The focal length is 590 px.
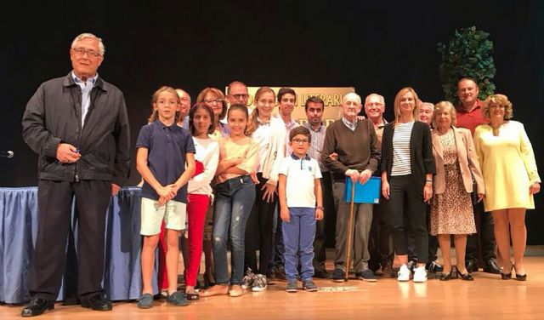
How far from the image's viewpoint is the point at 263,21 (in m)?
6.46

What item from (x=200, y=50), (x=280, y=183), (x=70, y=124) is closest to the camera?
(x=70, y=124)

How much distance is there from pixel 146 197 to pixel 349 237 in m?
1.76

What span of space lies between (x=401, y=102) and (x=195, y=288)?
218 centimetres

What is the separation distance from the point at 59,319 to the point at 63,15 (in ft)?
12.8

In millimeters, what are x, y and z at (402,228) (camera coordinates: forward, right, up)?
(4688, 1043, -547)

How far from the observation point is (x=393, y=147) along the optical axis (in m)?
4.73

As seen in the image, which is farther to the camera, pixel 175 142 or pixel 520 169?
pixel 520 169

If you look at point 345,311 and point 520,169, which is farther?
point 520,169

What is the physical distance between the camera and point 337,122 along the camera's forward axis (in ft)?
15.6

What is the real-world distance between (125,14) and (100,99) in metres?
2.94

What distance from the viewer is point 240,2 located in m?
6.45

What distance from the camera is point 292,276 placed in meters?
4.23

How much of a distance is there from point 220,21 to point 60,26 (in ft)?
5.53

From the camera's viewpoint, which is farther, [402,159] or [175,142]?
[402,159]

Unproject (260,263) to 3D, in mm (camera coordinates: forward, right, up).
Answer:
(4461, -87, -786)

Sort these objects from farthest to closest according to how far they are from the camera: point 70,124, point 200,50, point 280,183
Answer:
1. point 200,50
2. point 280,183
3. point 70,124

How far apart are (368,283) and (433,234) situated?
731mm

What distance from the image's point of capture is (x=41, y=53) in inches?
243

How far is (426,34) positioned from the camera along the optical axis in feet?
21.9

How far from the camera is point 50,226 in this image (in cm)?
348

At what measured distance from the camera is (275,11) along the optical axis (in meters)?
6.48

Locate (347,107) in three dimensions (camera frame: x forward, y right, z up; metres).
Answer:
(4.75, 0.61, 0.42)
